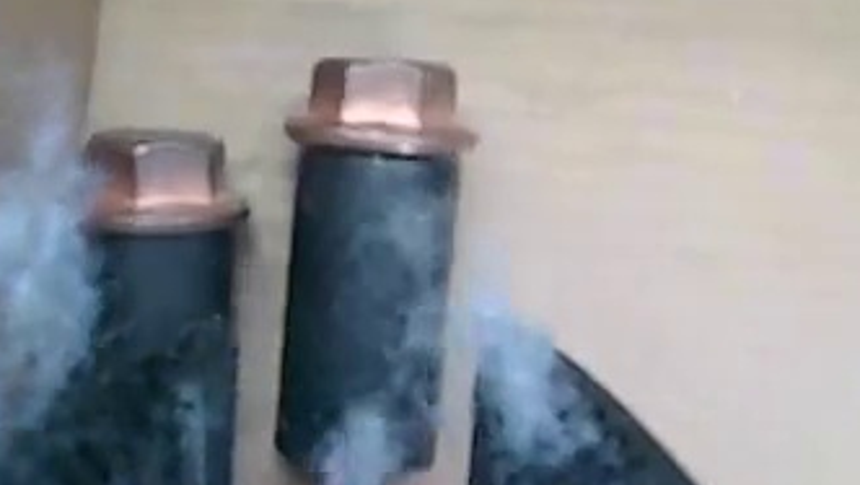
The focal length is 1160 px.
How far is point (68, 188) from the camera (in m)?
0.123
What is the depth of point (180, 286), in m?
0.122
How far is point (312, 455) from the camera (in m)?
0.125
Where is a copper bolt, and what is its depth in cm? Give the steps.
Position in the image: (161, 180)
Opposite edges: (99, 181), (224, 181)
Apparent span = 224 − 99 = 125 px
Actual span ≈ 1.3 cm
Distance from the camera = focal length × actual span ÷ apparent span = 1160 × 1.3 ÷ 125 = 12.1 cm
